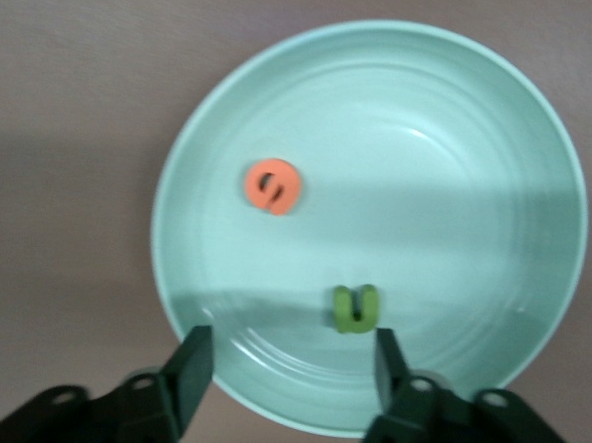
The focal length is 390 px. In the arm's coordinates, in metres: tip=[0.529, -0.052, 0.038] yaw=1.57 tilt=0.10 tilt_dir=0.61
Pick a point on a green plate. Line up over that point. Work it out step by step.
Green plate: at (498, 164)
Spot straight below the gripper: (295, 307)
Offset right in the image ≈ 0.100 m
Offset up in the image ≈ 0.072 m
Image right, in the arm's axes = (cos(yaw), sin(yaw)) = (cos(1.57), sin(1.57)) = (0.001, 1.000)
Image up, in the arm's axes = (-sin(yaw), cos(yaw)) = (-1.000, 0.001)
Move = offset right × image right + offset up × image up = 0.100 × (0.001, 1.000) + 0.072 × (-1.000, 0.001) = (-0.072, 0.100) m
New position = tip + move = (0.529, -0.052) + (-0.072, 0.100) = (0.457, 0.048) m
Length of the move = √((-0.072)² + 0.100²) = 0.123 m
Lined up before the move (within 0.02 m)? 0.123 ≥ 0.02, so no
